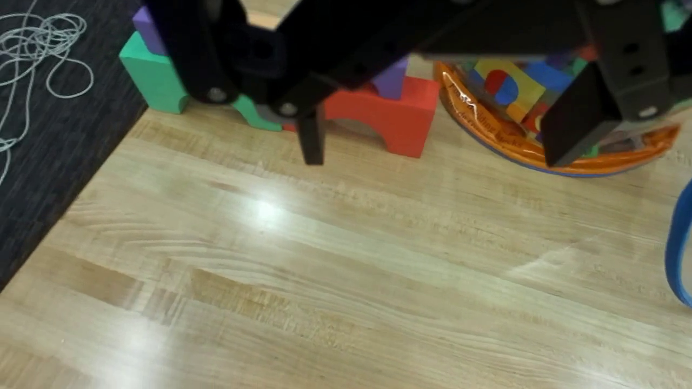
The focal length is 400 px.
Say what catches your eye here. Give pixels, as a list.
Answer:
- red arch block (407,115)
- green arch block (154,75)
- table (346,302)

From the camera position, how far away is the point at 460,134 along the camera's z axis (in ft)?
1.186
